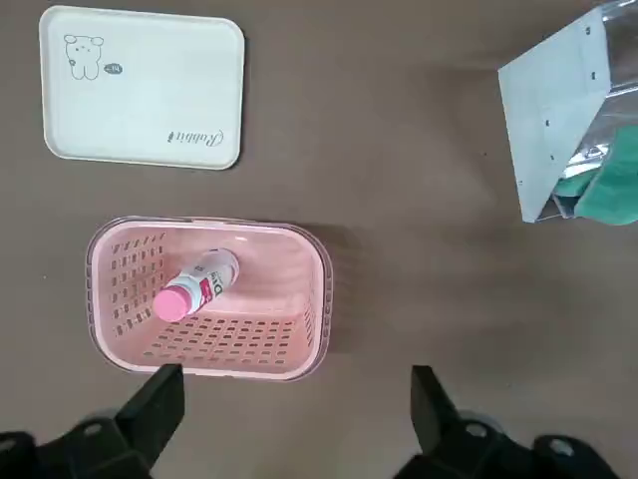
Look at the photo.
<question>I need the approach-axis distance from the fingertips to the pale pink perforated basket @ (268,344). (Unit: cm) Leave out the unit.</question>
<answer>38.7</answer>
<question>How far would my fingertips travel in a straight line to get to the pink cap @ (172,304) in cm? Leave out the unit.</question>
<answer>31.9</answer>
<question>Quick one: is the pale pink perforated basket @ (268,344) leftward of the tool tip? Reply YES or NO.</question>
<answer>YES</answer>
